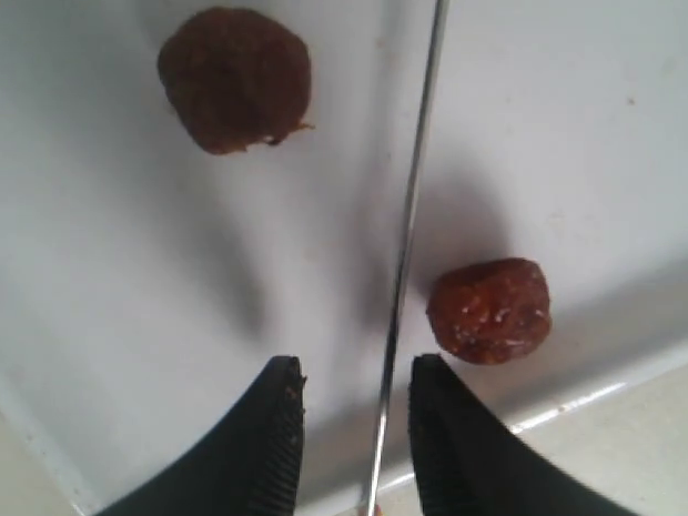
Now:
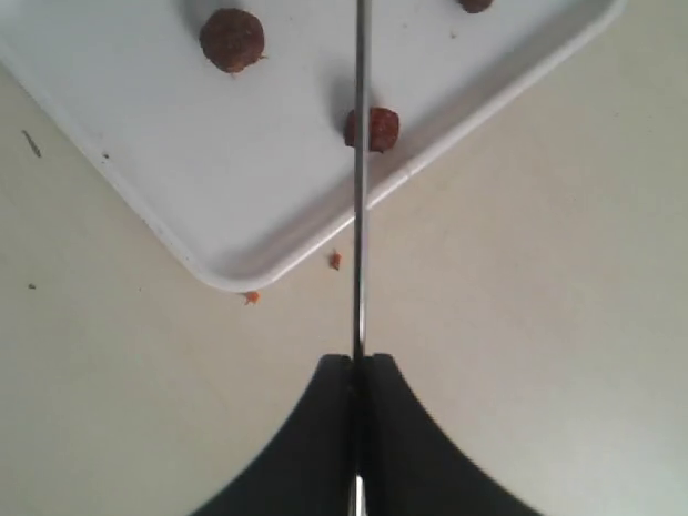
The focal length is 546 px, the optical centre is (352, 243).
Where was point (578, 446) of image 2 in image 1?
out of view
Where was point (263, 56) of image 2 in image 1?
[304, 123]
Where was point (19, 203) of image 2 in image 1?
out of view
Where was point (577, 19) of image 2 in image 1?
out of view
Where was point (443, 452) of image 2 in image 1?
on the gripper
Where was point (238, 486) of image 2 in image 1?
on the gripper
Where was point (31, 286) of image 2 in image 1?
out of view
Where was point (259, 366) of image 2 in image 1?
out of view
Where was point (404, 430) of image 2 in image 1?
on the gripper
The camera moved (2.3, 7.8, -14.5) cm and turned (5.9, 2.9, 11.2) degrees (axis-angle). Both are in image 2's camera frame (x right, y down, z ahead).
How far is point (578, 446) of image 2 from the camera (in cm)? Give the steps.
Same point in image 1: out of view, so can't triangulate
Estimated depth ≈ 32.4 cm
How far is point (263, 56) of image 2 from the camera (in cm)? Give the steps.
Same point in image 1: (304, 123)
Lens distortion: small
Without the rotation = (304, 123) rotated by (-5.9, -2.9, -11.2) degrees = (260, 194)
Disparity in y = 194 − 56 = 138 px
Pixels from centre = 194 − 243 = -49 px
Depth = (focal length × move down − pixels from centre × move ahead) ÷ disparity = (546 × 7.8 − (-49) × (-14.5)) ÷ 138 = (4258.8 − 710.5) ÷ 138 = 3548.3 ÷ 138 = 25.7 cm
